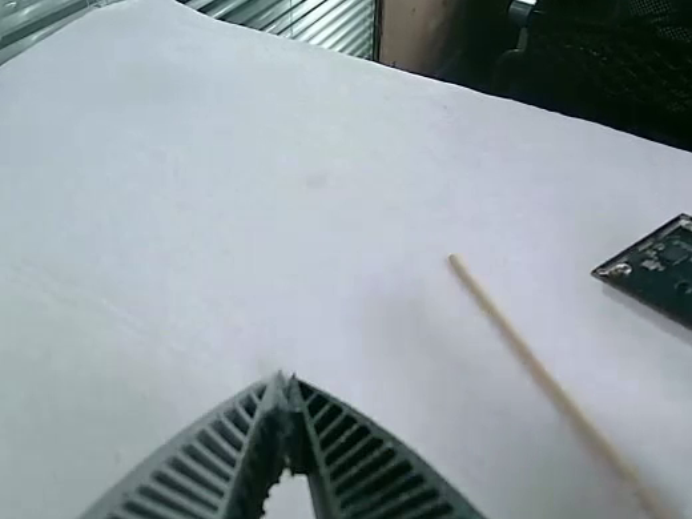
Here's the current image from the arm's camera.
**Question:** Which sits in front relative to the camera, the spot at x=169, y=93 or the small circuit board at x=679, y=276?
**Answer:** The closer one is the small circuit board at x=679, y=276.

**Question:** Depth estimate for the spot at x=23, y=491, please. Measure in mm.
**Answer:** It's roughly 251 millimeters from the lens.

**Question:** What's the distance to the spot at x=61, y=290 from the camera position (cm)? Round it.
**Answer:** Estimated at 33 centimeters.

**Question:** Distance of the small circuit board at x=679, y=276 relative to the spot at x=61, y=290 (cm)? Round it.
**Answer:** Roughly 34 centimeters in a straight line.

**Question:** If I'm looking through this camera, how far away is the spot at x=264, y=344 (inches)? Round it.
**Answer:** The spot at x=264, y=344 sits about 12 inches away.

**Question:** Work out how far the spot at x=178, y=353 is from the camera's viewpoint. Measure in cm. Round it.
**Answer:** The camera is 30 centimeters from the spot at x=178, y=353.

